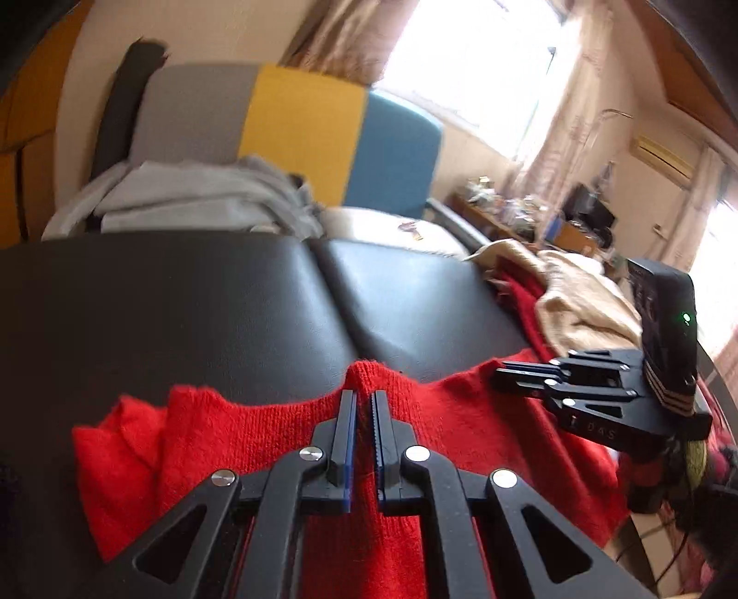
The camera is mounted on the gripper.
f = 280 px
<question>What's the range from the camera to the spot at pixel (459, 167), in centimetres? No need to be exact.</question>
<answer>133 cm</answer>
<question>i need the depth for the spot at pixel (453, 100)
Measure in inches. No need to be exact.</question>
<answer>43 in</answer>
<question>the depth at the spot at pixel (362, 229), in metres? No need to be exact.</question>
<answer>0.78 m</answer>
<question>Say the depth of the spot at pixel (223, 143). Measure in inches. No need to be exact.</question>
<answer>26 in</answer>
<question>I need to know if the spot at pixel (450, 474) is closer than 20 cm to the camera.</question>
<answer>yes</answer>
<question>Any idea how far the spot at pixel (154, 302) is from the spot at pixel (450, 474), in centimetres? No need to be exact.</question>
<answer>30 cm</answer>
